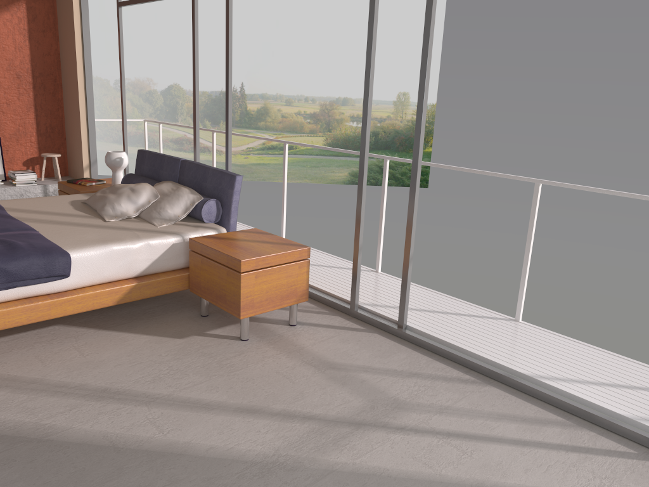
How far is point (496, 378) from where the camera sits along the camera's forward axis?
10.7ft

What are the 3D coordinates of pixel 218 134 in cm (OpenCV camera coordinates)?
(-451, -462, 2388)

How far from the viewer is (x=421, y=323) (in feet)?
12.6

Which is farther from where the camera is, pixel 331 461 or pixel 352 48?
pixel 352 48

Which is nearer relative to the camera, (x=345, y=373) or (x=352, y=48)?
(x=345, y=373)

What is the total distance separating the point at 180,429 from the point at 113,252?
1.42 metres

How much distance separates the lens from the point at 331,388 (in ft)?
10.2

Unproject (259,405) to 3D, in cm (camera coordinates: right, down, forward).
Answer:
(-33, 83, 290)

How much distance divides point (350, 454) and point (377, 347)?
3.74 feet

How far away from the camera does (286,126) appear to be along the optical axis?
78.5ft

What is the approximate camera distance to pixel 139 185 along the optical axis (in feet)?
14.7

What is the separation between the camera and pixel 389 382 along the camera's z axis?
3.19m

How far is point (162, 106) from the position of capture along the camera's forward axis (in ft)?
76.9

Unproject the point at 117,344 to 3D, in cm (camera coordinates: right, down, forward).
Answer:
(-128, 63, 349)

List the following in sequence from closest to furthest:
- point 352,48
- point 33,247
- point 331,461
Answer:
point 331,461
point 33,247
point 352,48

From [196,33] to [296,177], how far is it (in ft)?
63.7

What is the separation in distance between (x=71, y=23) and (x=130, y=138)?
1759cm

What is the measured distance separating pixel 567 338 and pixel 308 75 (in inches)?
837

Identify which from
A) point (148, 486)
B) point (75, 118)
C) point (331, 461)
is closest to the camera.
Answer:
point (148, 486)

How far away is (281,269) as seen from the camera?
365cm

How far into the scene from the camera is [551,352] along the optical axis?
3510 millimetres

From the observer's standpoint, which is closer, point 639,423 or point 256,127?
point 639,423

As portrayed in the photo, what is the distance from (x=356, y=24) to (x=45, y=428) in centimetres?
2278
